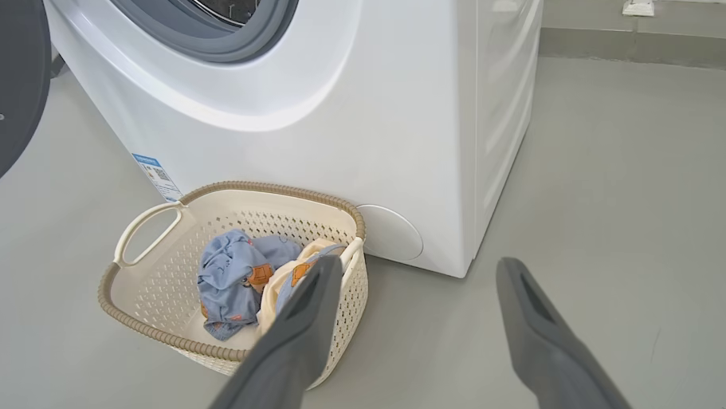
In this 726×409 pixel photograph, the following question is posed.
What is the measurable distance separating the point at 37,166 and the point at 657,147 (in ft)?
4.519

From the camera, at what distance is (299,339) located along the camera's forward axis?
7.7cm

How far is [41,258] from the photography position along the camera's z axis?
753 mm

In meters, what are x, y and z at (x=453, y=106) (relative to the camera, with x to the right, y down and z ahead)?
(0.078, -0.084, 0.336)

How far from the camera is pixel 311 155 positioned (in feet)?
1.559

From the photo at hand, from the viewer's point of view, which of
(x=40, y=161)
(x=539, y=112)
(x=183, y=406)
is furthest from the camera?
(x=40, y=161)

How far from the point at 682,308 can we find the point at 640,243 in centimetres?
10.4

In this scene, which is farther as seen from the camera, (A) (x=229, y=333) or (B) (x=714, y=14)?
(B) (x=714, y=14)

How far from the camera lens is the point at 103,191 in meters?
0.884

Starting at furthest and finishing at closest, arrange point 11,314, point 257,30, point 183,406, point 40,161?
1. point 40,161
2. point 11,314
3. point 183,406
4. point 257,30

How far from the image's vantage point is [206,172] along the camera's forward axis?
0.620m

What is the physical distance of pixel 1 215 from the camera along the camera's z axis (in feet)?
2.957

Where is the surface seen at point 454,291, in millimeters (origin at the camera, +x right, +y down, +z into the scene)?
(122, 116, 514)

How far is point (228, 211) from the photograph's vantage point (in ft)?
1.929

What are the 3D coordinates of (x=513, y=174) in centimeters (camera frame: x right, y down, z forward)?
(25.9, -5.1, 65.6)

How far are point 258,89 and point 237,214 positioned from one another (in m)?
0.201

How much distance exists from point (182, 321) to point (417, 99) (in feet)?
1.420

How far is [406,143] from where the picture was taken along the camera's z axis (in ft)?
1.281

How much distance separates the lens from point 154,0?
48.8cm

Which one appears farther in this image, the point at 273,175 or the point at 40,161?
the point at 40,161

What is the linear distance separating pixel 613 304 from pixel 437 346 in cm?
21.9

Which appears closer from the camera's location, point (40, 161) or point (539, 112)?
point (539, 112)

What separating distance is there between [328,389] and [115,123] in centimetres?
51.6
